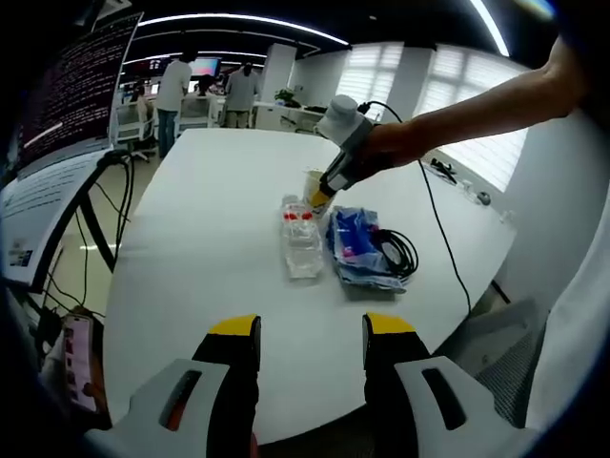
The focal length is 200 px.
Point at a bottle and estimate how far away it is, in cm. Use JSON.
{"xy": [301, 240], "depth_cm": 30.0}
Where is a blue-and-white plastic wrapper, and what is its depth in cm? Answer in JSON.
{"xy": [360, 264], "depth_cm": 29.8}
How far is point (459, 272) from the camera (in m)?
0.386
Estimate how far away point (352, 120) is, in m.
0.264
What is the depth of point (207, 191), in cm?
40.7
